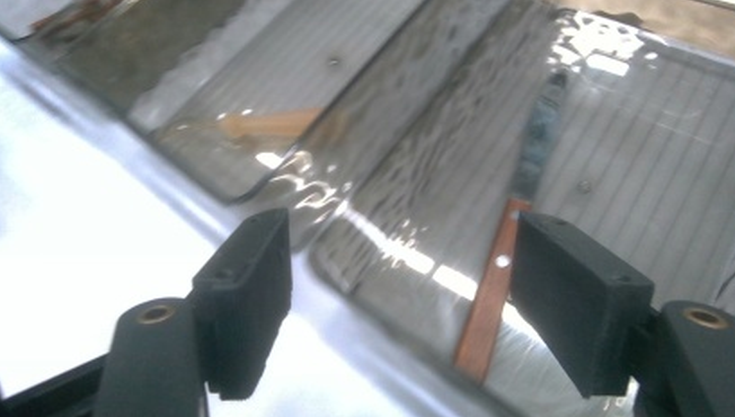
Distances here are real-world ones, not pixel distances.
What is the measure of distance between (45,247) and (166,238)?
0.277 feet

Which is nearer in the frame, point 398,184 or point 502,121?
point 398,184

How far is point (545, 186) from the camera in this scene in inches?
8.80

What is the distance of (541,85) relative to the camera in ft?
0.829

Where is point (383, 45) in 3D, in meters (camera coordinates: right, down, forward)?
(0.008, -0.077, 0.185)

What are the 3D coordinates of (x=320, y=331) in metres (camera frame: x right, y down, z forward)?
(-0.025, 0.066, 0.208)

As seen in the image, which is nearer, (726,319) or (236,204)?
(726,319)

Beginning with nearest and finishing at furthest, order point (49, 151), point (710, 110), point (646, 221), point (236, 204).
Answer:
point (236, 204), point (646, 221), point (710, 110), point (49, 151)

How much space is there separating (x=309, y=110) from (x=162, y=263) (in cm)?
13.5

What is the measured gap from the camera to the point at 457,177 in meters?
0.233

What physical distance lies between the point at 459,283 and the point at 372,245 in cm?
5.1

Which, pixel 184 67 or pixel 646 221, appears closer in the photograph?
pixel 646 221

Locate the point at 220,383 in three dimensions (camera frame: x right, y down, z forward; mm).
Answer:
(-26, 31, 69)

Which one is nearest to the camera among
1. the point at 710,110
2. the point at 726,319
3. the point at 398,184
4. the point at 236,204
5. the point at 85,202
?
the point at 726,319

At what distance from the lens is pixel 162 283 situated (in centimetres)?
23.1

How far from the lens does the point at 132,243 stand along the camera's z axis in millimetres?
245

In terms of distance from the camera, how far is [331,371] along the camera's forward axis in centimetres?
19.9

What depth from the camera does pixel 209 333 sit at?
6.7 centimetres

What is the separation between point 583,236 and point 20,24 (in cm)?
43.7

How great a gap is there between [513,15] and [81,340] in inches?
11.76

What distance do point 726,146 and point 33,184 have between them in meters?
0.446

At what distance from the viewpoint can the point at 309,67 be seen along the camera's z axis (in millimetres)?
284

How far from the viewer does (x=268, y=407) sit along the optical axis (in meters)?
0.196
